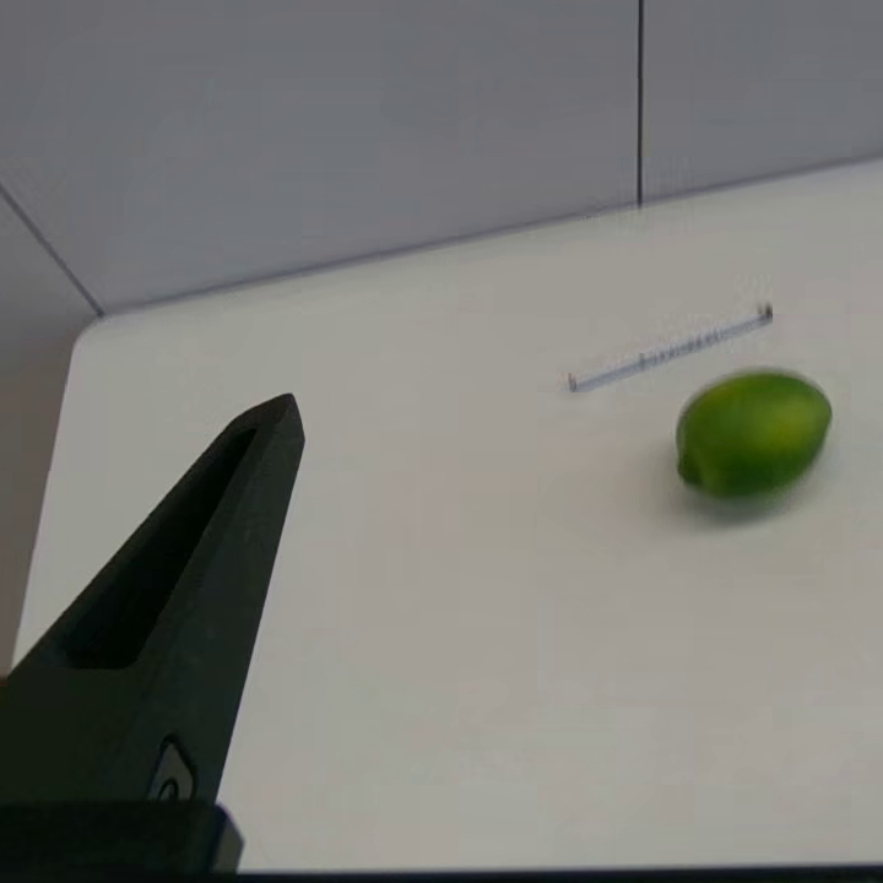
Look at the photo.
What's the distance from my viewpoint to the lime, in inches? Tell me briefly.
Estimated at 15.7 in.
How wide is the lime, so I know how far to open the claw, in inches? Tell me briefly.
It measures about 3.0 in.
